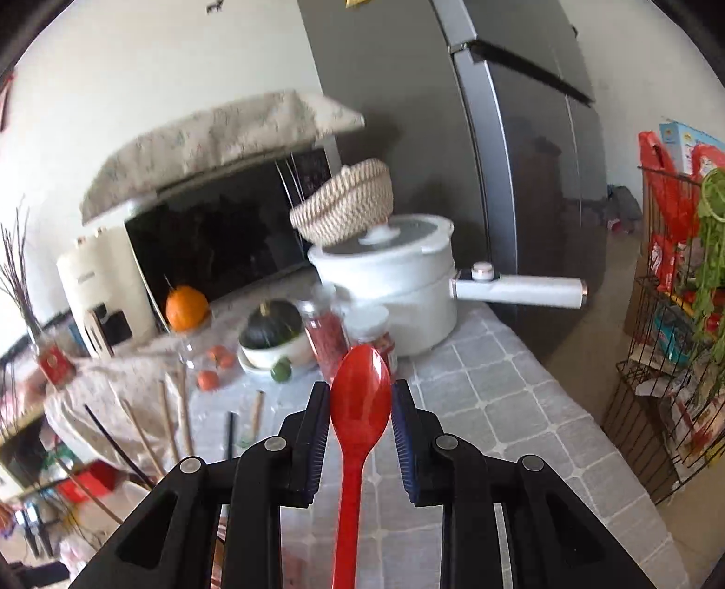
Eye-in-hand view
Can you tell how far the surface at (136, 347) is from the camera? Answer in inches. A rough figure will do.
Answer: 20 in
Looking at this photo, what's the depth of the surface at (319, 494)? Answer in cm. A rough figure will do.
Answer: 26 cm
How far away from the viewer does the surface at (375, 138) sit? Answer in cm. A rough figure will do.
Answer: 67 cm
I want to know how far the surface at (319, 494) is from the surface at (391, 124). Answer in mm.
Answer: 725 mm
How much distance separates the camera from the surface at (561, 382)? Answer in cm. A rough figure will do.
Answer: 62 cm
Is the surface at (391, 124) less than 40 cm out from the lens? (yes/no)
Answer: no
